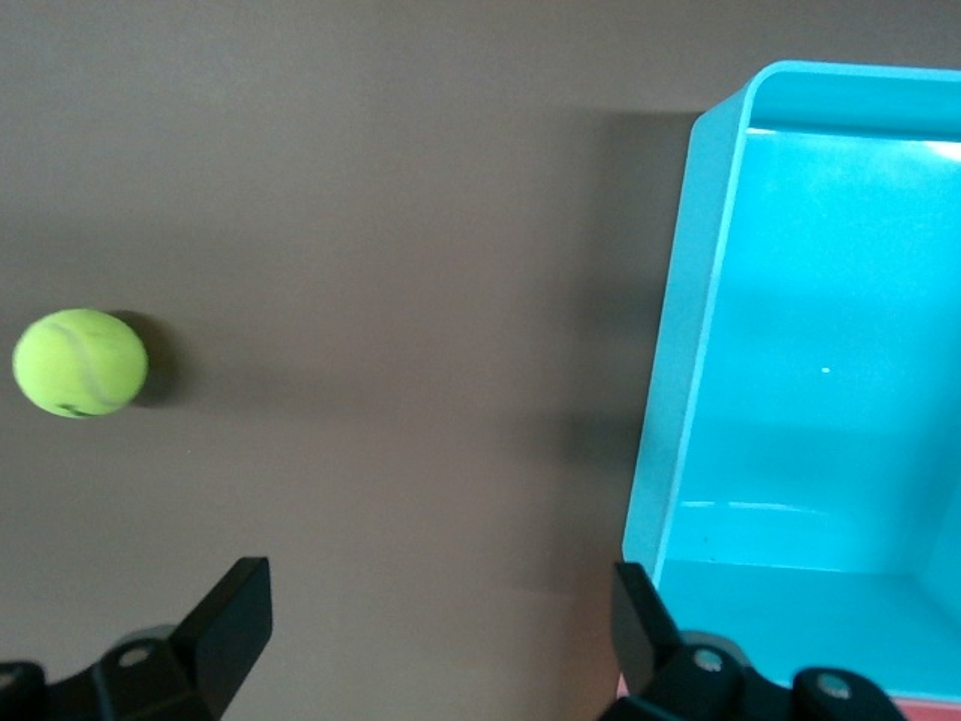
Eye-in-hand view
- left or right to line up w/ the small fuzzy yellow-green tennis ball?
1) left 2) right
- 1) left
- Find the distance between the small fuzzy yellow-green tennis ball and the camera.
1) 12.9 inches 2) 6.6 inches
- 1) 12.9 inches
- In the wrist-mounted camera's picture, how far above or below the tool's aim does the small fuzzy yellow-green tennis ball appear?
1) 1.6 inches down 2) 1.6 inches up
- 2) 1.6 inches up
